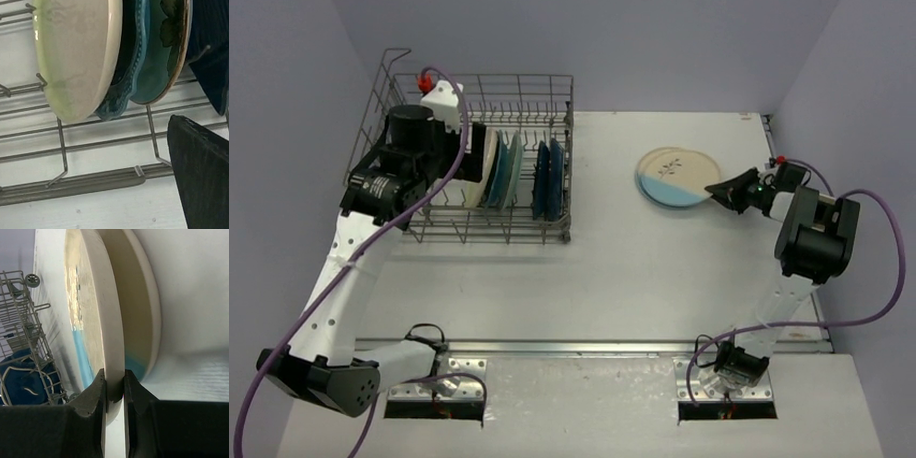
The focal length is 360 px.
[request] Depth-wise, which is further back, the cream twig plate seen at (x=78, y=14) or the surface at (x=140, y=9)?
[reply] Of the cream twig plate seen at (x=78, y=14) and the surface at (x=140, y=9), the more distant from the viewpoint is the cream twig plate seen at (x=78, y=14).
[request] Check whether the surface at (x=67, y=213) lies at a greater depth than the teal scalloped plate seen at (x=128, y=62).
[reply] Yep
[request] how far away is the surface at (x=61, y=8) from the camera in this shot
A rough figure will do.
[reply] The surface at (x=61, y=8) is at a depth of 361 mm.
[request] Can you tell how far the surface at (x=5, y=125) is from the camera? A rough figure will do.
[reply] From where the picture was taken, the surface at (x=5, y=125) is about 461 mm away.
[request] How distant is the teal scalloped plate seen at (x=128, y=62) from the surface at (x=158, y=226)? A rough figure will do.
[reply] distance from the surface at (x=158, y=226) to the teal scalloped plate seen at (x=128, y=62) is roughly 245 mm
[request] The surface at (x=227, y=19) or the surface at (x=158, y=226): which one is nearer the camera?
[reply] Between the surface at (x=227, y=19) and the surface at (x=158, y=226), the one that comes first in depth is the surface at (x=227, y=19).
